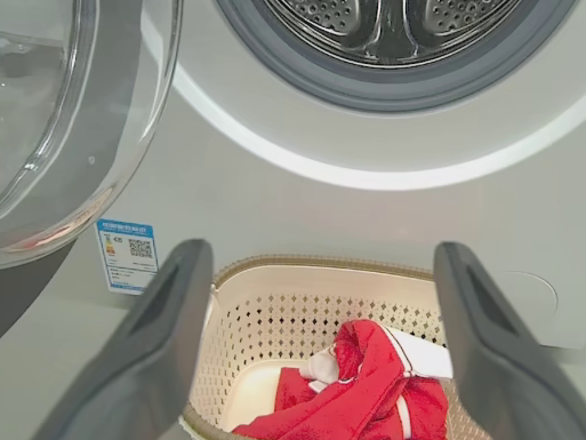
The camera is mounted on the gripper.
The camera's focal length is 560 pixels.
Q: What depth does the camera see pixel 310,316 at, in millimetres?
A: I'd say 625 mm.
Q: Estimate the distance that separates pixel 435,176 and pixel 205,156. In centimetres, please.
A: Roughly 23.7 cm.
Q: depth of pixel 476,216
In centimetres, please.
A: Roughly 57.9 cm from the viewpoint.
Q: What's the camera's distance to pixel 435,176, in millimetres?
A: That's 554 mm.
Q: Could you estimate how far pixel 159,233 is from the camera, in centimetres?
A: Roughly 65.6 cm from the viewpoint.
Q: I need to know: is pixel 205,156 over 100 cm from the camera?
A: No
